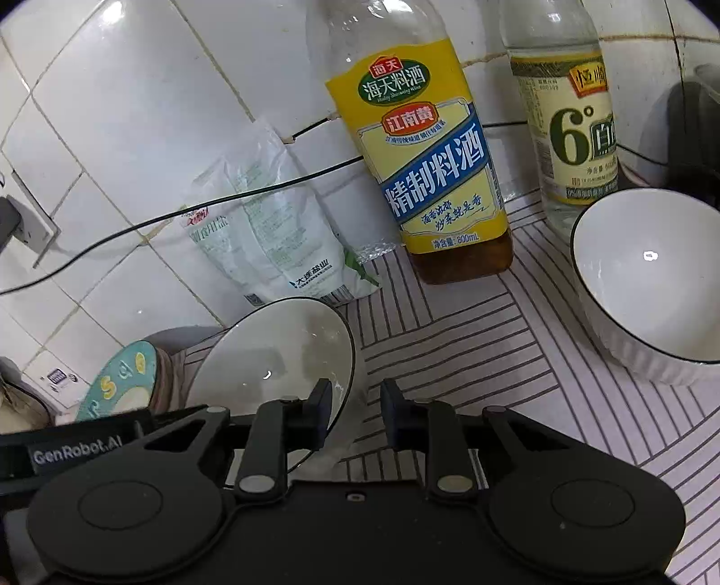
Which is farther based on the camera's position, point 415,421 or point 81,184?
point 81,184

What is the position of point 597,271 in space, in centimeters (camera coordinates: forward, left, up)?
(14.3, -12.9, 2.2)

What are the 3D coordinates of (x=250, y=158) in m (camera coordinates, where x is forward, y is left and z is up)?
(0.207, 0.072, 0.108)

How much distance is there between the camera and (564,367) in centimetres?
16.0

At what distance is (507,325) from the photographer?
19.5 centimetres

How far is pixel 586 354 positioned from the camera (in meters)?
0.157

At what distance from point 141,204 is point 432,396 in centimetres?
27.9

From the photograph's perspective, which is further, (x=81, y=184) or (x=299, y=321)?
(x=81, y=184)

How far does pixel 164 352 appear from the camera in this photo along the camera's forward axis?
287 mm

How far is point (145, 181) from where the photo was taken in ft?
0.743

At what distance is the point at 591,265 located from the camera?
0.456ft

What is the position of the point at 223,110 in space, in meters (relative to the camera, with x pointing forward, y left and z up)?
(0.201, 0.097, 0.150)

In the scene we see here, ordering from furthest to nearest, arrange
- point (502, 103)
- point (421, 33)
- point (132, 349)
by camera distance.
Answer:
point (132, 349)
point (502, 103)
point (421, 33)

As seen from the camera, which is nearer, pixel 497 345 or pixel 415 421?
pixel 415 421

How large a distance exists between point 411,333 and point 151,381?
10.61 inches

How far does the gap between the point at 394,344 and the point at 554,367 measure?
0.350ft

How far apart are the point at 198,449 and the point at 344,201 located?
0.236m

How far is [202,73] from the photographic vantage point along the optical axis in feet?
0.581

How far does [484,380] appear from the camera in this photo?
18.0 centimetres

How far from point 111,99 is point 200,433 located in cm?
27.0

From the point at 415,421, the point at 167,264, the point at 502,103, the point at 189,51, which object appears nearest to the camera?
the point at 415,421

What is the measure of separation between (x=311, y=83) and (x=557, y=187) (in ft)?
0.617

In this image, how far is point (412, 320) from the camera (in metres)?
0.234
